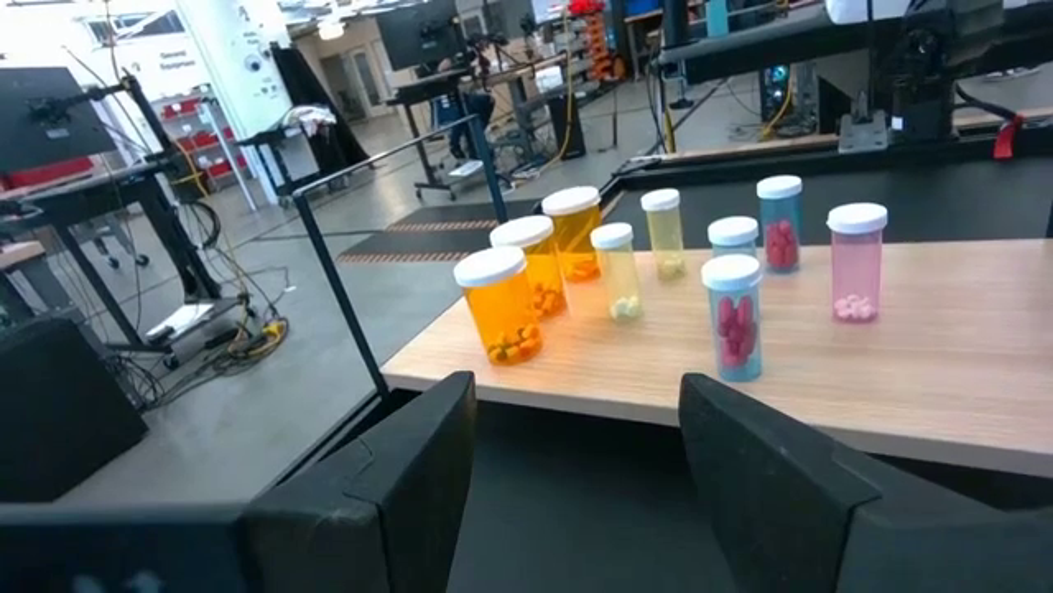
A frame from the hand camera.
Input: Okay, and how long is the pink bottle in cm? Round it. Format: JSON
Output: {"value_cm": 6}
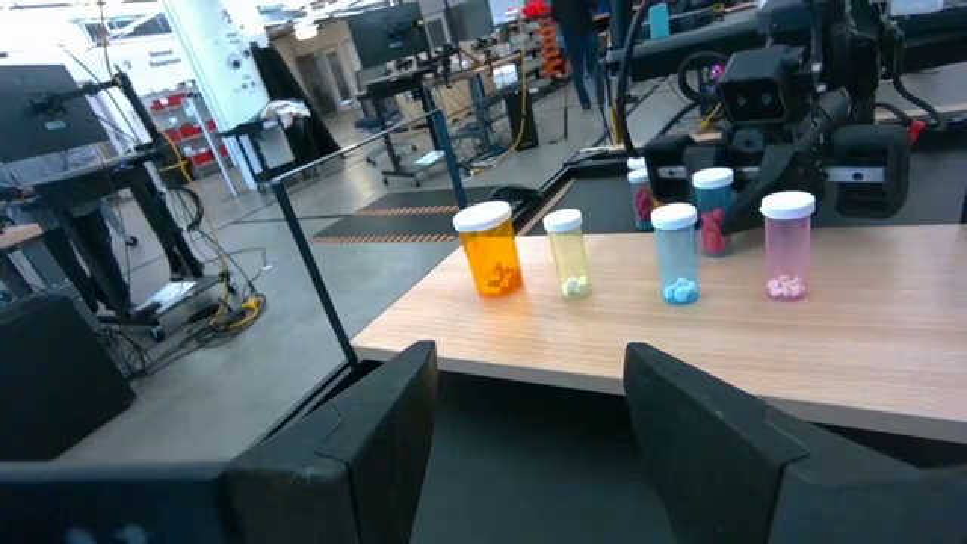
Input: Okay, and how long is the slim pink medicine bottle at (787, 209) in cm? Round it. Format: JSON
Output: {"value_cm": 6}
